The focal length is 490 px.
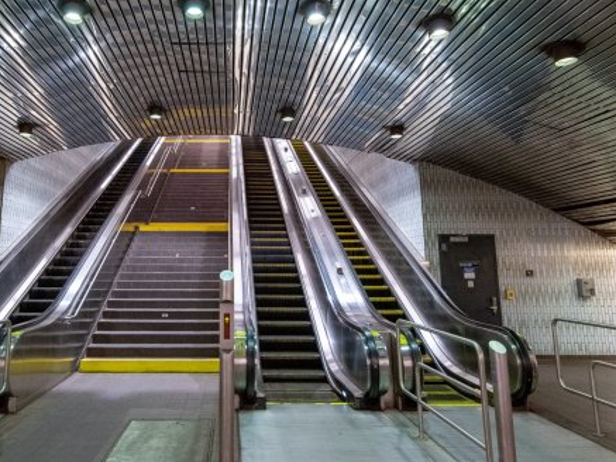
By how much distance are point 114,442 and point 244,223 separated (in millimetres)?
5480

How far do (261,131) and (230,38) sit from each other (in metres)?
3.23

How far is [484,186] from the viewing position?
29.5 feet

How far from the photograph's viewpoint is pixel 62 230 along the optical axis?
8.20 metres

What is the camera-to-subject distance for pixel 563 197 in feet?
27.2

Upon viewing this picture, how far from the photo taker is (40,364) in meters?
4.86

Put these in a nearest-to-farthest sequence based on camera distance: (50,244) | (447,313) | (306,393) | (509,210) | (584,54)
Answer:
1. (584,54)
2. (306,393)
3. (447,313)
4. (50,244)
5. (509,210)

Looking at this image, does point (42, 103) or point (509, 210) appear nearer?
point (42, 103)

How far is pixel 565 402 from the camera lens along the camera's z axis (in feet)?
19.9

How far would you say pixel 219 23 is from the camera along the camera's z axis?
4112mm

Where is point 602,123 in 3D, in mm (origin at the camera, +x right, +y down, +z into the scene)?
(2957, -1146, 5642)

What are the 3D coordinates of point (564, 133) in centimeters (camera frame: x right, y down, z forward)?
(282, -114, 612)

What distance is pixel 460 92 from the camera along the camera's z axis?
5.58m

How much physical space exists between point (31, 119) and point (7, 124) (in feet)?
1.11

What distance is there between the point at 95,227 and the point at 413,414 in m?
6.95

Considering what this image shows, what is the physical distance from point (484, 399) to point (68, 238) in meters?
7.32

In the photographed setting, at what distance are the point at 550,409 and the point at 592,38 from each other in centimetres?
364

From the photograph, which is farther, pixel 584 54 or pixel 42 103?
pixel 42 103

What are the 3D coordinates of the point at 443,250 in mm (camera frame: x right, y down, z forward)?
(2151, 278, 8760)

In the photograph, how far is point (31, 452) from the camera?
3.40 m

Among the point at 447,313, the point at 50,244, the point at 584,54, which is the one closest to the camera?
the point at 584,54

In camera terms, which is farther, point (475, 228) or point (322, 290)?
point (475, 228)

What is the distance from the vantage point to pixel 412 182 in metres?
9.02
